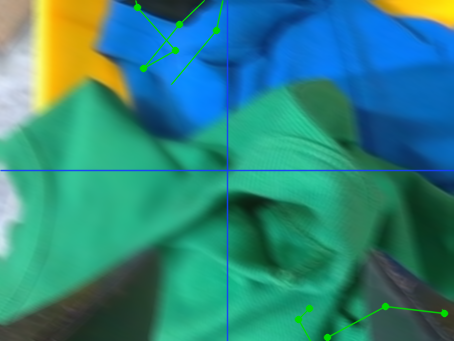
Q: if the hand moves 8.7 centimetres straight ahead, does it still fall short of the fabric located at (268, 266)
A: no
